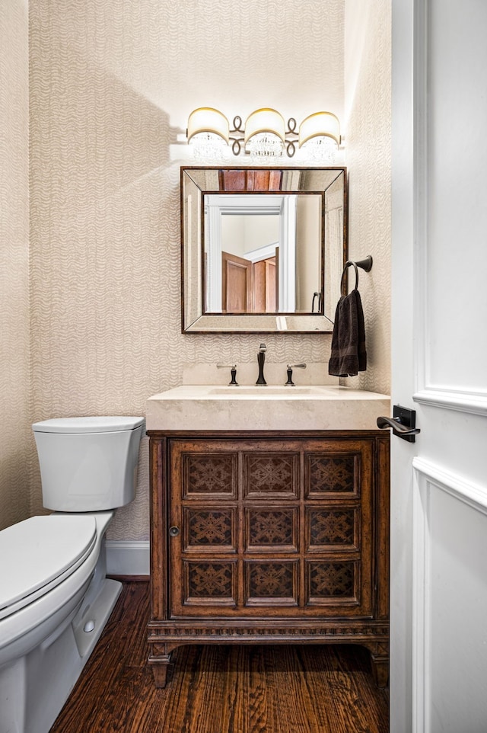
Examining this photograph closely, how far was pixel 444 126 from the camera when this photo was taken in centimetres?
65

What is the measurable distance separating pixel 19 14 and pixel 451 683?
273cm

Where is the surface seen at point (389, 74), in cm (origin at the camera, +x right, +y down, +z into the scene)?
(50, -100, 131)

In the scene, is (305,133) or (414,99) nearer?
(414,99)

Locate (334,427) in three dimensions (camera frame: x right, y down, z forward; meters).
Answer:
(0.28, 0.18, 1.17)

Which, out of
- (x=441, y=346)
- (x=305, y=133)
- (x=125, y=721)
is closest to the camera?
(x=441, y=346)

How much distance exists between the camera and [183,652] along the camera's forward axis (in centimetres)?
134

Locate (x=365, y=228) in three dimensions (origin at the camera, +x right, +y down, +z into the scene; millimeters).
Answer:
(497, -563, 1563)

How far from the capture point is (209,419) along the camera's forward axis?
3.84 feet

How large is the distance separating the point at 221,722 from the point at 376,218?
1685 mm

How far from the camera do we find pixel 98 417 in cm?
173

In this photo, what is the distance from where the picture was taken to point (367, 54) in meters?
1.51

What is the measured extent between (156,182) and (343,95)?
3.20 ft

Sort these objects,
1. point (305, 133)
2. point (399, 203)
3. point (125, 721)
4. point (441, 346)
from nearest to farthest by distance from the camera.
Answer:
point (441, 346) < point (399, 203) < point (125, 721) < point (305, 133)

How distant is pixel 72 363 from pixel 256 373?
0.87 meters

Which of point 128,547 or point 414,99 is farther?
point 128,547

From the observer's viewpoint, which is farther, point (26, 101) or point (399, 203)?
point (26, 101)

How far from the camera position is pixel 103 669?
4.11ft

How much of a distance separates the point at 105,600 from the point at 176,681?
51cm

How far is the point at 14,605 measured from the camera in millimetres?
877

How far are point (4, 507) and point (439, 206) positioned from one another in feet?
6.29

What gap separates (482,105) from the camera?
553 millimetres

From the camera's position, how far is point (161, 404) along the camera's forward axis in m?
1.17
